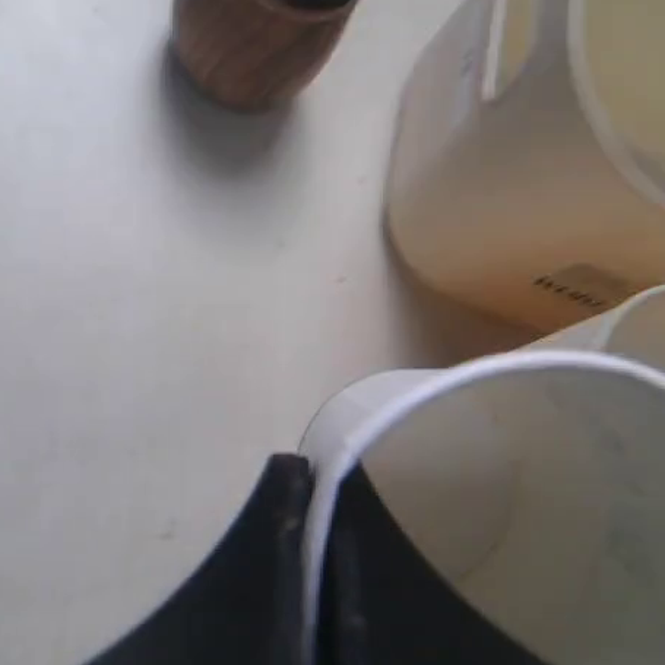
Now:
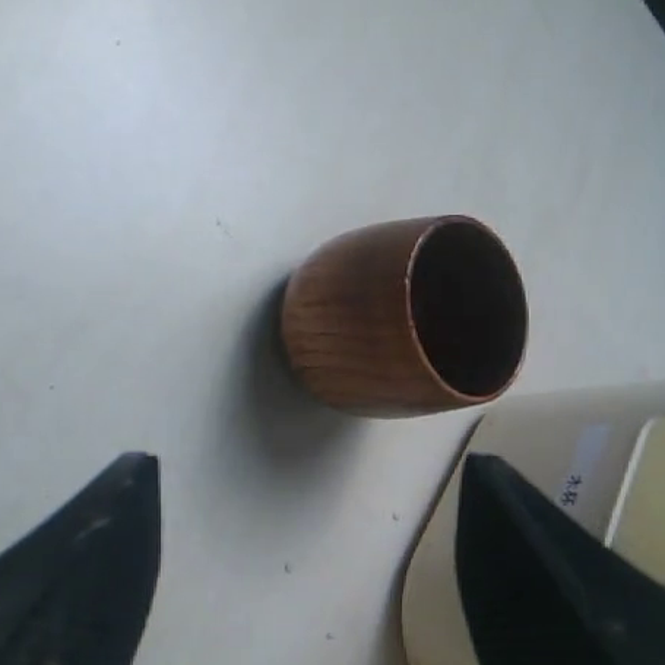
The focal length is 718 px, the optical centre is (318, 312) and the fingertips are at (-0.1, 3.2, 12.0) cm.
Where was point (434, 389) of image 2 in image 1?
[288, 23]
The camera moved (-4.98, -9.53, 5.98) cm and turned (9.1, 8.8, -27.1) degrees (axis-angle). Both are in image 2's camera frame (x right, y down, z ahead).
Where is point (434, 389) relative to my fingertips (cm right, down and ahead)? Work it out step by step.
Match in image 1: (288, 23)
Lens distortion: small
Without the rotation = (288, 23) rotated by (-9.1, -8.8, 27.1) degrees = (288, 136)
Parallax in y = 136 - 389 = -253 px
Pixels from centre = 136 - 312 = -176 px
Depth = (focal length × move down - pixels from centre × move ahead) / parallax = (718 × (-9.53) - (-176) × 5.98) / (-253) = (-6842.54 - (-1052.48)) / (-253) = -5790.06 / (-253) = 22.9 cm
Right of the camera = (x - centre x) × depth / focal length = (434 - 318) × 22.9 / 718 = 3.7 cm
Down from the camera = (y - centre y) × depth / focal length = (389 - 312) × 22.9 / 718 = 2.5 cm
Offset = (right, down, depth) - fingertips = (3.7, 2.5, 22.9) - (-0.1, 3.2, 12.0) = (3.8, -0.7, 10.9) cm
If I closed now, would that point be between the fingertips? no
